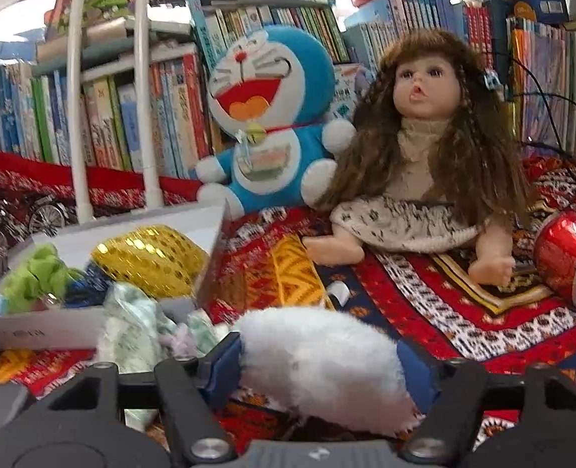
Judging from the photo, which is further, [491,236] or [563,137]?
[563,137]

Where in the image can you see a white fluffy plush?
(325, 363)

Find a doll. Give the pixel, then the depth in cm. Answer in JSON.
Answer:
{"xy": [430, 158], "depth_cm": 32.0}

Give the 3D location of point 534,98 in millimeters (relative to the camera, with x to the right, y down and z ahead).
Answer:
(414, -239, 505)

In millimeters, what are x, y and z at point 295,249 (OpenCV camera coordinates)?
(7, 14, 354)

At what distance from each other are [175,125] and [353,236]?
0.36 meters

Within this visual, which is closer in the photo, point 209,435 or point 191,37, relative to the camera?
point 209,435

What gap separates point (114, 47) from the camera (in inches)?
18.52

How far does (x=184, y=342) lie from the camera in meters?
0.18

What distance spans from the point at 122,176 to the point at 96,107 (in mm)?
125

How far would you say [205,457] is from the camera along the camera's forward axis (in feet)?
0.18

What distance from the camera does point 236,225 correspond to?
44.8 cm

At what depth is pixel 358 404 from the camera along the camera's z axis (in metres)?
0.12

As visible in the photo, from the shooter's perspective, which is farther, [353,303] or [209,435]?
[353,303]

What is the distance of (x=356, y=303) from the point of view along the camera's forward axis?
0.889ft

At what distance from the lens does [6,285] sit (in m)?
0.28

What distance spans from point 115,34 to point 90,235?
0.31m

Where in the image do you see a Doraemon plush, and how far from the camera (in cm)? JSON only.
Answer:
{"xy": [270, 133], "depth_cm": 42.5}

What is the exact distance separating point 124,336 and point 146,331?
4.1 cm

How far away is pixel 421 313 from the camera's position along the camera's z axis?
9.83 inches
